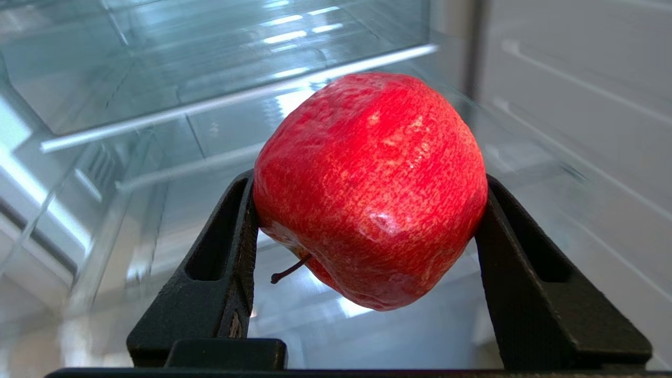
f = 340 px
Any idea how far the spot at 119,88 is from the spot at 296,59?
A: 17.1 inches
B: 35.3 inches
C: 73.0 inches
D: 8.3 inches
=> D
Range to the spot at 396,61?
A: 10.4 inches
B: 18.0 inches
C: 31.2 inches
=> B
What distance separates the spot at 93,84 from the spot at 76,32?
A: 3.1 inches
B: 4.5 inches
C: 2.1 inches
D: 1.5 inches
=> C
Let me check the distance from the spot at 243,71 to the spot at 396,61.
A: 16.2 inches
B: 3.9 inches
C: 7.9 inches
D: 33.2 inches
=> C
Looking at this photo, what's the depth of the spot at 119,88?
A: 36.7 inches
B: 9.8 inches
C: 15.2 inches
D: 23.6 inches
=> C
